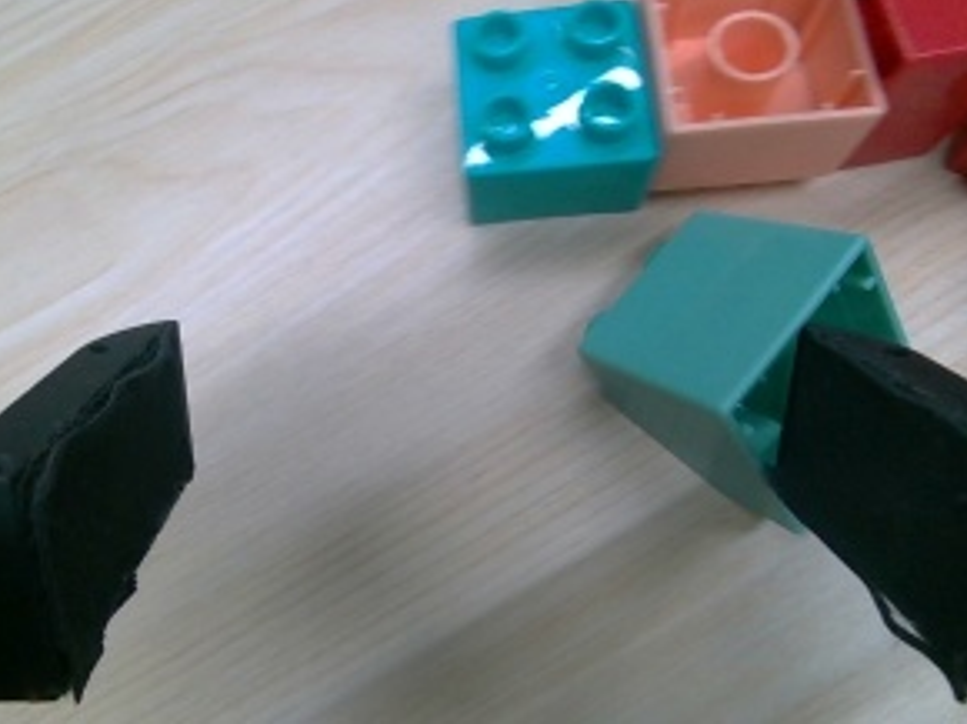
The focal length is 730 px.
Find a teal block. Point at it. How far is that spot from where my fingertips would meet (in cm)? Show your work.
Where the fingertips would meet: pixel (481, 372), depth ≈ 11.4 cm
Teal block: pixel (558, 135), depth ≈ 11.9 cm
Ahead = object depth - fingertip depth = 11.9 - 11.4 = 0.5 cm
Right of the fingertips ≈ 1.3 cm
Down from the fingertips ≈ -3.8 cm
Distance = √(ahead² + right² + down²) = √(0.5² + 1.3² + (-3.8)²) = 4.0 cm
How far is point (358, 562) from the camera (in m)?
0.122
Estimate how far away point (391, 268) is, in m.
0.137
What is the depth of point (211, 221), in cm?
14.5
